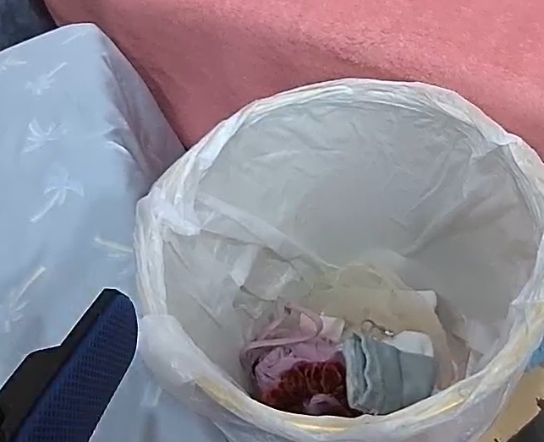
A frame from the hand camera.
Depth-wise, the surface at column 101, row 66 or the bin @ column 346, row 125: which comes first? The bin @ column 346, row 125 is the nearer one.
The surface at column 200, row 131 and the bin @ column 346, row 125: distance? They're about 0.243 m apart.
Range to the surface at column 480, row 172? 0.332 m, roughly.
The surface at column 231, row 144 — depth? Approximately 0.354 m.
